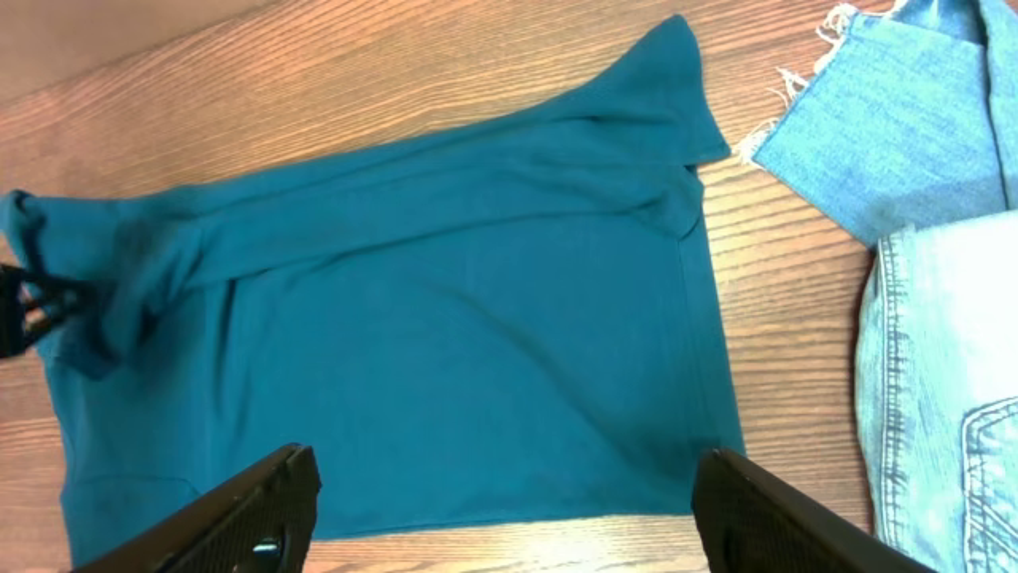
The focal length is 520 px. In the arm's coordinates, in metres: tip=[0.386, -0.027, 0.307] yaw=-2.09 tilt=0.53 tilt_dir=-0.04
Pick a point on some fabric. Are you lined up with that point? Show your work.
Fabric: at (893, 142)
Where the gripper would land: (613, 345)
Error right in the image ≈ 0.189 m
Error up in the image ≈ 0.145 m
Image right, in the arm's axes = (cos(yaw), sin(yaw)) = (cos(-2.09), sin(-2.09)) = (-0.496, -0.868)
Image up, in the arm's axes = (-sin(yaw), cos(yaw)) = (0.868, -0.496)
Move = error right × image right + error up × image up = 0.189 × (-0.496, -0.868) + 0.145 × (0.868, -0.496) = (0.032, -0.236) m
Target = tip + move = (0.386, -0.027) + (0.032, -0.236) = (0.418, -0.263) m
Length of the move = √(0.032² + (-0.236)²) = 0.238 m
Lined up (within 0.02 m)? 0.238 ≥ 0.02, so no
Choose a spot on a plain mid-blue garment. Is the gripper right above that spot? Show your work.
Plain mid-blue garment: at (422, 304)
Where the gripper would land: (613, 345)
Error right in the image ≈ -0.162 m
Error up in the image ≈ 0.030 m
Image right, in the arm's axes = (cos(yaw), sin(yaw)) = (cos(-2.09), sin(-2.09)) = (-0.496, -0.868)
Image up, in the arm's axes = (-sin(yaw), cos(yaw)) = (0.868, -0.496)
Move = error right × image right + error up × image up = -0.162 × (-0.496, -0.868) + 0.030 × (0.868, -0.496) = (0.106, 0.126) m
Target = tip + move = (0.386, -0.027) + (0.106, 0.126) = (0.492, 0.099) m
Length of the move = √(0.106² + 0.126²) = 0.165 m
Lined up (within 0.02 m)? 0.165 ≥ 0.02, so no
